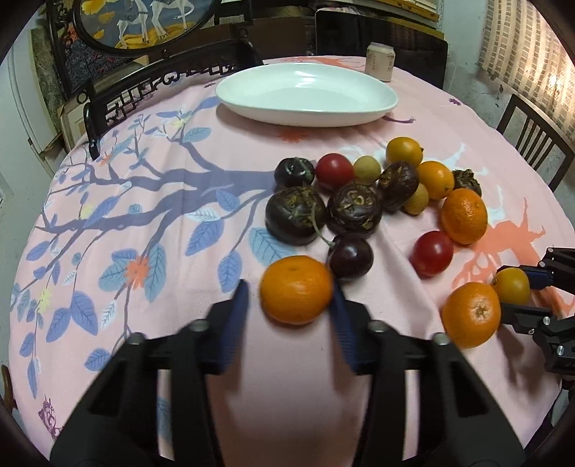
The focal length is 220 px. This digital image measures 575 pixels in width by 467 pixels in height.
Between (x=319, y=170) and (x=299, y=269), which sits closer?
(x=299, y=269)

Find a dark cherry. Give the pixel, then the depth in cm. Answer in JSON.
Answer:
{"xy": [350, 255], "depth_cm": 11.5}

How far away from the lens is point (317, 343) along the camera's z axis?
108 mm

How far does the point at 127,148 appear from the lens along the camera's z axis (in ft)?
0.79

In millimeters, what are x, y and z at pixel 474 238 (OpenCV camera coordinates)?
(145, 8, 125)

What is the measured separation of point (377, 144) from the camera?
218mm

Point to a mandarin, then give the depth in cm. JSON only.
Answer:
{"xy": [296, 289], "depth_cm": 10.2}

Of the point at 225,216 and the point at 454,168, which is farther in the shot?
the point at 454,168

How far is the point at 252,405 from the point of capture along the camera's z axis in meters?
0.09

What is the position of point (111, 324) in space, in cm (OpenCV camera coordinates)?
(-12.5, 6.8, 10.8)

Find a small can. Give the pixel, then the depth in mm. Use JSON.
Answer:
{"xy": [380, 61], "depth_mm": 345}

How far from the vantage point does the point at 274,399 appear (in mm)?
90

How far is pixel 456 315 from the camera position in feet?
0.29

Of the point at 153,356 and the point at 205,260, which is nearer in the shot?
the point at 153,356

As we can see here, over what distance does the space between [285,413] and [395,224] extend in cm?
14.7

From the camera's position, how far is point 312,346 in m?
0.11

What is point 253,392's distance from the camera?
3.62 inches

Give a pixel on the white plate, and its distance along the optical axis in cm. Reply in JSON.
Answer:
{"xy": [305, 97], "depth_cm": 28.7}

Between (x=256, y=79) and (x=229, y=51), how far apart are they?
156mm

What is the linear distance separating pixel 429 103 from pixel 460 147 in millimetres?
160

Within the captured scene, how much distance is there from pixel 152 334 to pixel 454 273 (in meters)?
0.21
